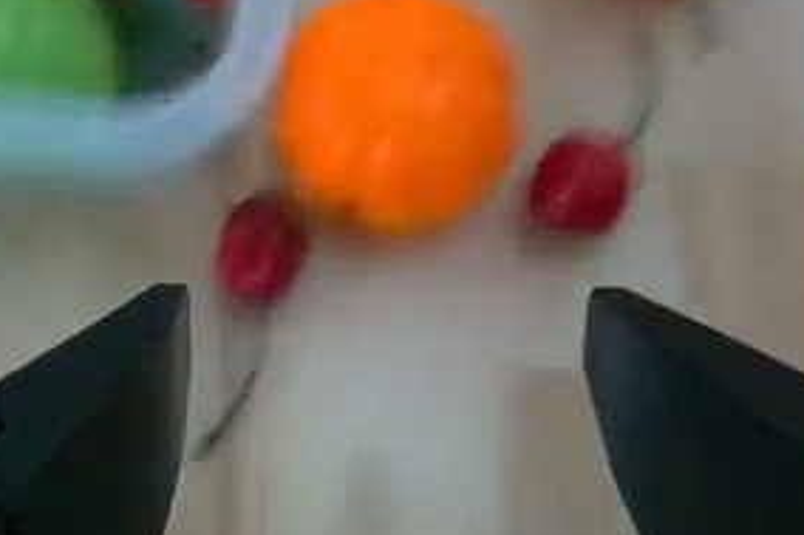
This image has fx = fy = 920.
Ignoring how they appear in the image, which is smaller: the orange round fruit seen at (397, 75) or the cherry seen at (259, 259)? The cherry
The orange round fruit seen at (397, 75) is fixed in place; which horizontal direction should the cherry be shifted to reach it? Right
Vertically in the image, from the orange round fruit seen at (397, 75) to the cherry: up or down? Down
